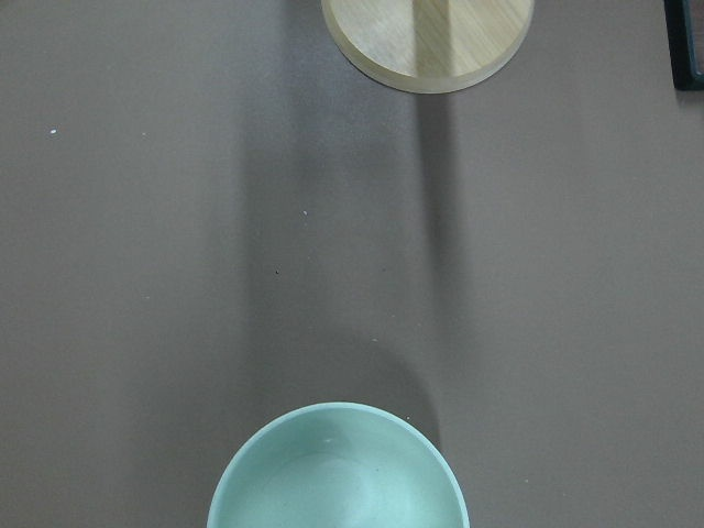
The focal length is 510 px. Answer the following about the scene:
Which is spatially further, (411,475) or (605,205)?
(605,205)

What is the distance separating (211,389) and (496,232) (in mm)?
214

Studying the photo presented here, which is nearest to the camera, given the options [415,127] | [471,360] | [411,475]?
[411,475]

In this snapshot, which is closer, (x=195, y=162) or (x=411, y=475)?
(x=411, y=475)

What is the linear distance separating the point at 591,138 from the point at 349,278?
194mm

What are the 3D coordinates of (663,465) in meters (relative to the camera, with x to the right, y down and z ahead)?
(0.198, 0.130, 0.322)

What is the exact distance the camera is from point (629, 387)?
329 millimetres

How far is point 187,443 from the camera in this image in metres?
0.32

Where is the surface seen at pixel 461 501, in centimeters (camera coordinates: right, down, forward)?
(5.7, 12.5, 26.6)

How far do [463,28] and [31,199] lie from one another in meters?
0.32

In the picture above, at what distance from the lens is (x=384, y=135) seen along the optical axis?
35.2cm

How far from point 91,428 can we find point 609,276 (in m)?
0.35

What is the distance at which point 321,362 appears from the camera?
1.081ft

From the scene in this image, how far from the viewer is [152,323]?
1.088ft

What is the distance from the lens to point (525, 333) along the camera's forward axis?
33.3cm

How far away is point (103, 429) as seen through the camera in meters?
0.32

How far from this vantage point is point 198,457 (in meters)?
0.32

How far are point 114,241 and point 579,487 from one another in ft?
1.11

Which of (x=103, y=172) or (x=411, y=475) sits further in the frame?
(x=103, y=172)

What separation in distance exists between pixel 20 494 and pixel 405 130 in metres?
0.34

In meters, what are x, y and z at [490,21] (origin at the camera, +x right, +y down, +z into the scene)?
(0.095, -0.167, 0.352)

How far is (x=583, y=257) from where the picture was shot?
0.34m

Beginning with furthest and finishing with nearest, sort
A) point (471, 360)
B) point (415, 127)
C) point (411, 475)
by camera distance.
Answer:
point (415, 127)
point (471, 360)
point (411, 475)
